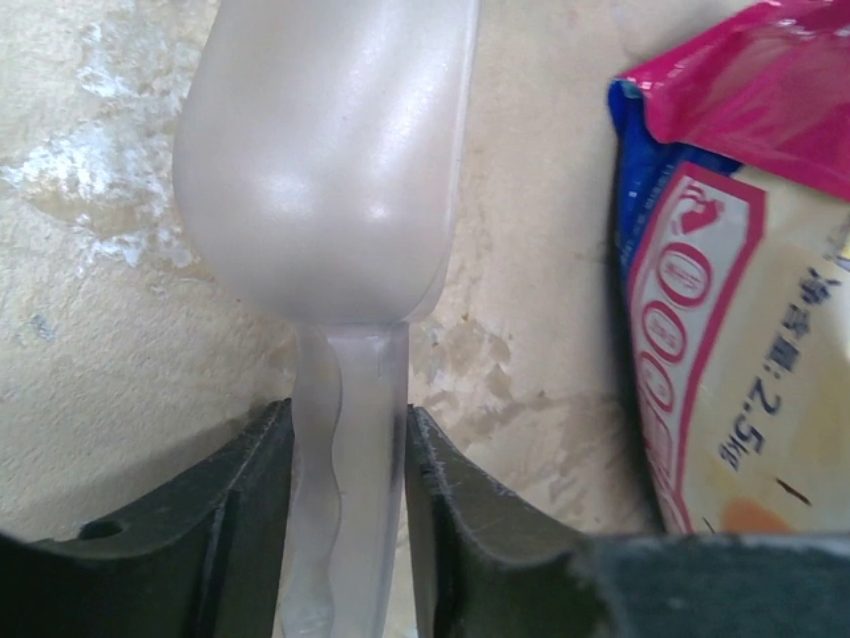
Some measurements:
Would you say the plastic scoop at (320, 146) is less than 4 centimetres from the gripper's fingertips? (yes/no)
=> no
